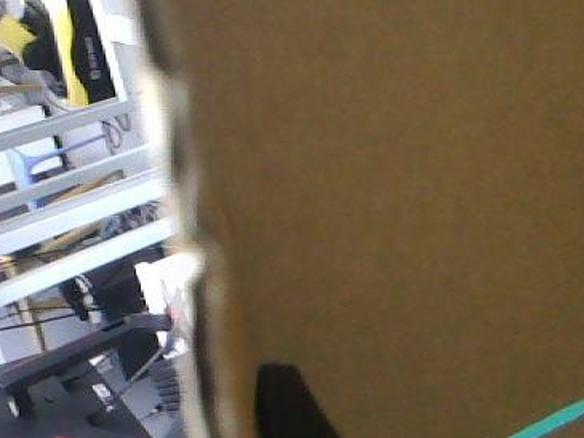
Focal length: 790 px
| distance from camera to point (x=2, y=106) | 4.17 metres |
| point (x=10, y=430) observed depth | 1.41 metres |
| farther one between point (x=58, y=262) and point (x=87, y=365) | point (x=58, y=262) |
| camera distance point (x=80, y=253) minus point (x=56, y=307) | -0.36 metres |
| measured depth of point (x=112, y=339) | 1.52 metres |
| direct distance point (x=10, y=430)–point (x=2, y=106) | 3.11 metres |
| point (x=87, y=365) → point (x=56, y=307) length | 0.84 metres |
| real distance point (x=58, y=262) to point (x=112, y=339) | 0.51 metres |
